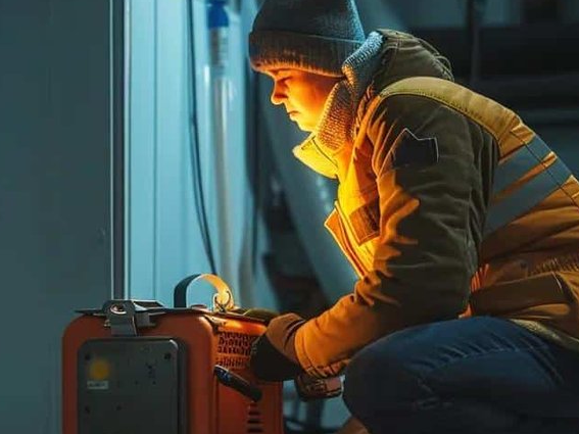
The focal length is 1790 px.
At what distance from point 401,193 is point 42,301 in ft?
4.47

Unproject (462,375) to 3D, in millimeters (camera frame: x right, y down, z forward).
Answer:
(266, 244, 2752)

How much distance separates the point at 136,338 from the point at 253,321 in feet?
0.90

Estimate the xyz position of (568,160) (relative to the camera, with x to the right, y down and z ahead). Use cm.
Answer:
(86, -17, 551)

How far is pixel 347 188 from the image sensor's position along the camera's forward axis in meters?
2.96

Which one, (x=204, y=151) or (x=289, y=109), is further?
(x=204, y=151)

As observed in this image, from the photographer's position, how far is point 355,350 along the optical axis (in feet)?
9.19

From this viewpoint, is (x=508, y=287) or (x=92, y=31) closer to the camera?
(x=508, y=287)

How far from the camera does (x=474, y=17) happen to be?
5.32m

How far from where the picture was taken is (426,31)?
5.47 meters

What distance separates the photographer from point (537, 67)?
17.4 ft

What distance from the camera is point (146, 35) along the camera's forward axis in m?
3.92

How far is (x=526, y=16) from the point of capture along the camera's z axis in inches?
218

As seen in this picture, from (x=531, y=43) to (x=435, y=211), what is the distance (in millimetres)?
2725

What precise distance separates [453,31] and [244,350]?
2.61 m

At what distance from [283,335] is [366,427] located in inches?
9.2

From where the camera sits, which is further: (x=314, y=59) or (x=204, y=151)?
(x=204, y=151)

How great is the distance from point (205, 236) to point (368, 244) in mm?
1352

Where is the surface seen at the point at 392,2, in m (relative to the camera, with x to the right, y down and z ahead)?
(0.32, -0.68, 5.64)

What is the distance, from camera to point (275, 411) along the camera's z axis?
3.00m

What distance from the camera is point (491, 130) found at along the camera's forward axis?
9.15 ft
